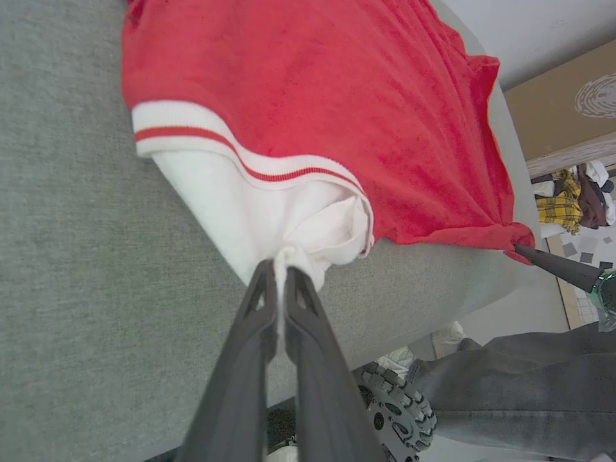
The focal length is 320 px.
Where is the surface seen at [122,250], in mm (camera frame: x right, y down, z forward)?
(-73, 8, 121)

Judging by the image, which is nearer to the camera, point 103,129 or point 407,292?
point 103,129

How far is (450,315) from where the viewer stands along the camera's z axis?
33.2cm

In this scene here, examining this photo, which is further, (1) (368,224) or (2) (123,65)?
(1) (368,224)

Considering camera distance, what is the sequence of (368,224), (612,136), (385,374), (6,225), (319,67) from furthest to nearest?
(612,136) > (385,374) > (319,67) > (368,224) > (6,225)

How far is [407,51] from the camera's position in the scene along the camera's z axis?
27.7cm

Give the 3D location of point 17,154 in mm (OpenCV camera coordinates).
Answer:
(-100, -26, 100)

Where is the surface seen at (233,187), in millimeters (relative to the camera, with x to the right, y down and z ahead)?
(-29, -17, 119)

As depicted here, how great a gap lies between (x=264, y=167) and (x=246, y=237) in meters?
0.041

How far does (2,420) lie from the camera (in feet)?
0.315

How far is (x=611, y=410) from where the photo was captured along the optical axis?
1.509 feet

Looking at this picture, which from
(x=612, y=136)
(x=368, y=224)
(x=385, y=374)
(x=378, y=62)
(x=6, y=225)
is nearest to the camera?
(x=6, y=225)

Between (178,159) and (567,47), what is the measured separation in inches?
50.90

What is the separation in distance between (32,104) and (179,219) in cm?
6.6

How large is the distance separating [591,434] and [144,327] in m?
0.651

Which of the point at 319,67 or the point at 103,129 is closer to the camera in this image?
the point at 103,129

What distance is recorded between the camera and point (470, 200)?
0.303 m

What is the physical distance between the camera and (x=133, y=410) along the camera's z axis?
0.400 feet

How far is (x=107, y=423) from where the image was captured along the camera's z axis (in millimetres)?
115

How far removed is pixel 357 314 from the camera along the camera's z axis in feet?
0.706

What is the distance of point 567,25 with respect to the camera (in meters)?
0.844

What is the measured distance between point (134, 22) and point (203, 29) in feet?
0.092

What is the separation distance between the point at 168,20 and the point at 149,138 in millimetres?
56
